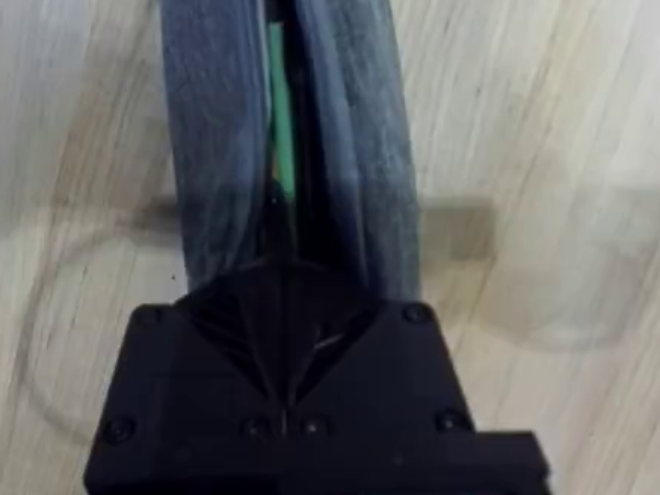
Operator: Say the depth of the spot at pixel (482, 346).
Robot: 0.271 metres.
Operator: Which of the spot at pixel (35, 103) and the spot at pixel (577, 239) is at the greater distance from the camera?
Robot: The spot at pixel (577, 239).
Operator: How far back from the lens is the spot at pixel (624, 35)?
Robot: 0.256 metres.
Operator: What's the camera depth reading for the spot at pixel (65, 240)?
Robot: 0.240 metres.
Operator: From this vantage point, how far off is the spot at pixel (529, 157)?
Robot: 0.259 metres.
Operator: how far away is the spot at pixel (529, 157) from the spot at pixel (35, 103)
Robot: 0.222 metres.
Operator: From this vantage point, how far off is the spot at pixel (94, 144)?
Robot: 0.235 metres.
